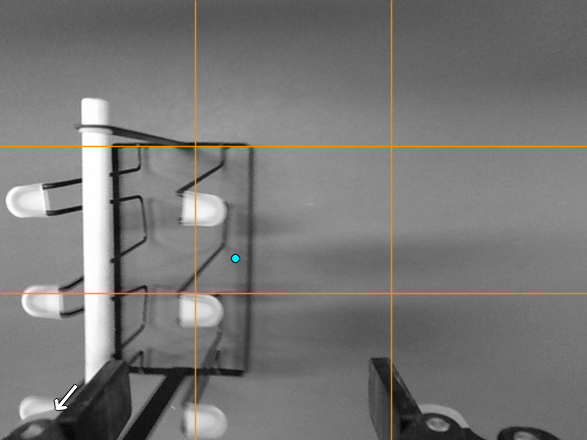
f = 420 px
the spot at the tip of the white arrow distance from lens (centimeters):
26.5
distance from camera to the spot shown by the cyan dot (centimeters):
40.3
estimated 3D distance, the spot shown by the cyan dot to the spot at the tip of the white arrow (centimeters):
19.2
